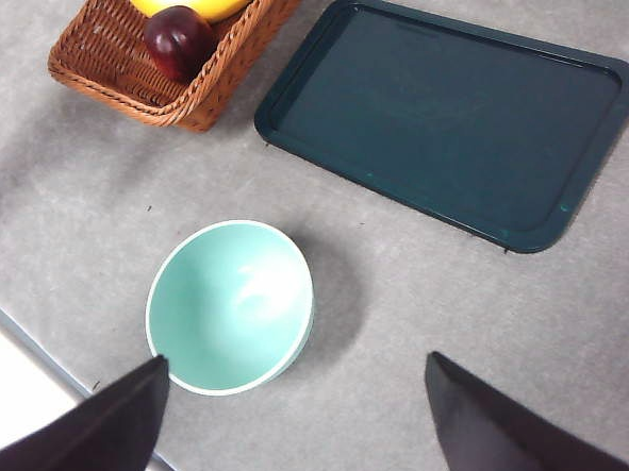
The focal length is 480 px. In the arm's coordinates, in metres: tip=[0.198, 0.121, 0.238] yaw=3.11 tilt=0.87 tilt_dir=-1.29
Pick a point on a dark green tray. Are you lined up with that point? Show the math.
Dark green tray: at (485, 128)
Going straight down, the gripper lands at: (408, 437)
Error right in the image: about 0.077 m
Error up in the image: about 0.219 m
Image right, in the arm's axes = (cos(yaw), sin(yaw)) = (cos(3.11), sin(3.11)) = (-1.000, 0.032)
Image up, in the arm's axes = (-sin(yaw), cos(yaw)) = (-0.032, -1.000)
Move = error right * image right + error up * image up = 0.077 * (-1.000, 0.032) + 0.219 * (-0.032, -1.000) = (-0.084, -0.217) m
Goal = tip + move = (0.198, 0.121) + (-0.084, -0.217) = (0.114, -0.096) m
Distance to move = sqrt((-0.084)^2 + (-0.217)^2) = 0.233 m
Lined up (within 0.02 m)? 0.233 >= 0.02, so no
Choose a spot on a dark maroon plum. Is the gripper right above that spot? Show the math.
Dark maroon plum: at (180, 39)
Going straight down, the gripper lands at: (408, 437)
Error right in the image: about -0.155 m
Error up in the image: about 0.316 m
Image right, in the arm's axes = (cos(yaw), sin(yaw)) = (cos(3.11), sin(3.11)) = (-1.000, 0.032)
Image up, in the arm's axes = (-sin(yaw), cos(yaw)) = (-0.032, -1.000)
Move = error right * image right + error up * image up = -0.155 * (-1.000, 0.032) + 0.316 * (-0.032, -1.000) = (0.145, -0.321) m
Goal = tip + move = (0.198, 0.121) + (0.145, -0.321) = (0.343, -0.200) m
Distance to move = sqrt(0.145^2 + (-0.321)^2) = 0.352 m
Lined up (within 0.02 m)? 0.352 >= 0.02, so no
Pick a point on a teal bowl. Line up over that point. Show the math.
Teal bowl: at (230, 302)
Going straight down, the gripper lands at: (408, 437)
Error right in the image: about -0.127 m
Error up in the image: about 0.100 m
Image right, in the arm's axes = (cos(yaw), sin(yaw)) = (cos(3.11), sin(3.11)) = (-1.000, 0.032)
Image up, in the arm's axes = (-sin(yaw), cos(yaw)) = (-0.032, -1.000)
Move = error right * image right + error up * image up = -0.127 * (-1.000, 0.032) + 0.100 * (-0.032, -1.000) = (0.124, -0.104) m
Goal = tip + move = (0.198, 0.121) + (0.124, -0.104) = (0.322, 0.017) m
Distance to move = sqrt(0.124^2 + (-0.104)^2) = 0.162 m
Already lined up (within 0.02 m)? 0.162 >= 0.02, so no
